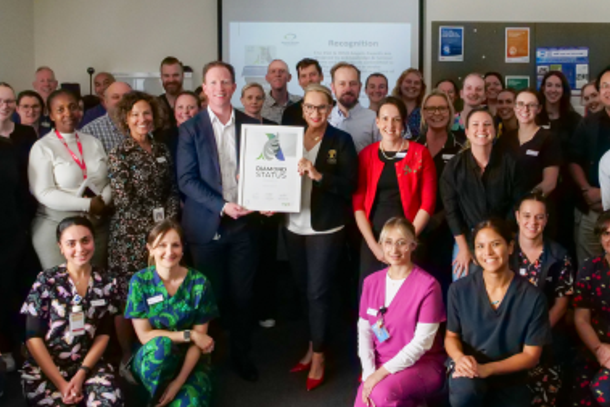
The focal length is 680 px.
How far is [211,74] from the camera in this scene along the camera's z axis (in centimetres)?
351

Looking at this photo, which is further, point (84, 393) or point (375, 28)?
point (375, 28)

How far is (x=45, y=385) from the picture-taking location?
309 cm

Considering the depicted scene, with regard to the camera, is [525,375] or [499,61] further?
[499,61]

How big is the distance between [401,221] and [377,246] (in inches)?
15.5

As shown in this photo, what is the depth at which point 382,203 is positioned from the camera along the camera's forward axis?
11.6 feet

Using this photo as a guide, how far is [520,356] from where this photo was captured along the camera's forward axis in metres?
2.82

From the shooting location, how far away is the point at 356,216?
11.8 feet

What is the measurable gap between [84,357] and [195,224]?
0.84 m

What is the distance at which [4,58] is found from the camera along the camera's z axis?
6.29m

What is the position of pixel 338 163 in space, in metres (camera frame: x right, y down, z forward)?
(0.18, -0.21, 3.54)

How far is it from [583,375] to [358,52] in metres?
4.33

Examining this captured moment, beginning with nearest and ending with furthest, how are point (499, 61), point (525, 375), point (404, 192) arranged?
point (525, 375), point (404, 192), point (499, 61)

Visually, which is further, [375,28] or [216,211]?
[375,28]

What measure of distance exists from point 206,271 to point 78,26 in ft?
13.8

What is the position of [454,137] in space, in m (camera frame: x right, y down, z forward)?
(0.88, -0.39, 3.98)

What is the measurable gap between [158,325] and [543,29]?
499cm

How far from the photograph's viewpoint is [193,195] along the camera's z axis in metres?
3.54

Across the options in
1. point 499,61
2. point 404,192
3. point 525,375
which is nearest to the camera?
point 525,375

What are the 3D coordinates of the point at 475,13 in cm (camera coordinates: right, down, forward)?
(168, -187, 657)

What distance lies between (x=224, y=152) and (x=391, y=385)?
1463mm

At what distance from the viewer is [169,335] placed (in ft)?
10.5

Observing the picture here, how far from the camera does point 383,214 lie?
353cm
